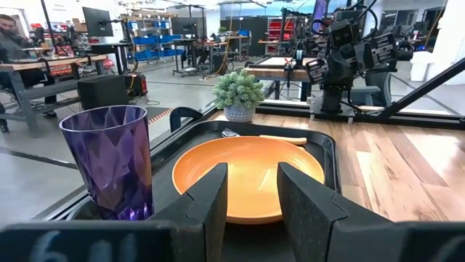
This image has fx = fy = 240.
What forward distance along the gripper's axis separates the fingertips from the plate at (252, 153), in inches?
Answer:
13.7 in
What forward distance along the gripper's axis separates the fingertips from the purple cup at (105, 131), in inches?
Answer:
4.7 in
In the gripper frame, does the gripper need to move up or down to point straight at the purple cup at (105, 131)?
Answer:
down
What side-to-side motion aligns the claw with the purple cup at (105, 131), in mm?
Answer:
left: 137 mm
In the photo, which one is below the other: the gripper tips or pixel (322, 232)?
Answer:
pixel (322, 232)
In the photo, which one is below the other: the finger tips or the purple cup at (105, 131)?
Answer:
the finger tips
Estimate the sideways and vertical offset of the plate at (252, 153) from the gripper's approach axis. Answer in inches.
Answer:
right: 1.0 in, down: 6.0 in
